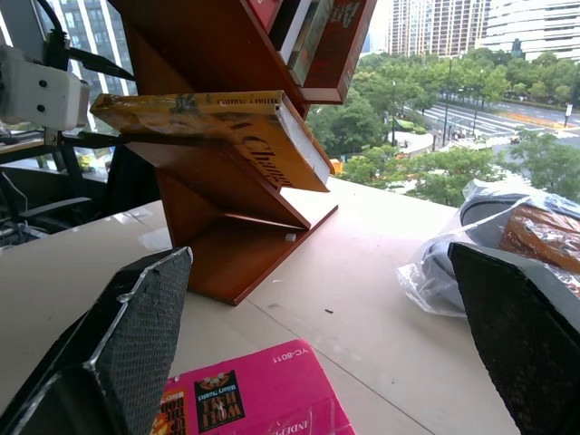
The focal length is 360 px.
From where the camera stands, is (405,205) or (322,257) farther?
(405,205)

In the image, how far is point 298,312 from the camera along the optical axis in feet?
1.28

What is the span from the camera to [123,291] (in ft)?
0.23

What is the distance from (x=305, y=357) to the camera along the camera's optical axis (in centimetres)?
29.1

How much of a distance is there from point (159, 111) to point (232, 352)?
9.29 inches

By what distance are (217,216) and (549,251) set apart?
1.538 ft

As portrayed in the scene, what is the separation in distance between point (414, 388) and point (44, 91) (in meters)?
0.38

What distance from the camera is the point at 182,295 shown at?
0.316ft

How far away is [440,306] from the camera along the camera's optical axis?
14.24 inches

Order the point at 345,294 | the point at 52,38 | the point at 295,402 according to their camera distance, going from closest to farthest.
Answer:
the point at 295,402 → the point at 52,38 → the point at 345,294

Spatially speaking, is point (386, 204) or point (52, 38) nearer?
point (52, 38)

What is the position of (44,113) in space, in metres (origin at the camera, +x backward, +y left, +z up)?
(-0.282, 0.192, 0.083)

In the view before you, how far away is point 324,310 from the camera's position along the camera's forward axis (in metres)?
0.39

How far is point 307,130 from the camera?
33.3 centimetres

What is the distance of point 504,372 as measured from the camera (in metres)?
0.08

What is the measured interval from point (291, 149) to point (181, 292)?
25.4 centimetres

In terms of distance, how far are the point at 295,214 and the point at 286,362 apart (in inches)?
10.20

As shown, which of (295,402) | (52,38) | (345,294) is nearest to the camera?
(295,402)

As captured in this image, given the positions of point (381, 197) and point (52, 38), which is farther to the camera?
point (381, 197)

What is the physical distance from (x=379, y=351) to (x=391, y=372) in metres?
0.03

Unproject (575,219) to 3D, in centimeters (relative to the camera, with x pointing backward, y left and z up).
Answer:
(-29.7, -24.4, -0.2)

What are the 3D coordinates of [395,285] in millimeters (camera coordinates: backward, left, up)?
(-420, -130, -80)

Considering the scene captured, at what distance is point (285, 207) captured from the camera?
19.49 inches
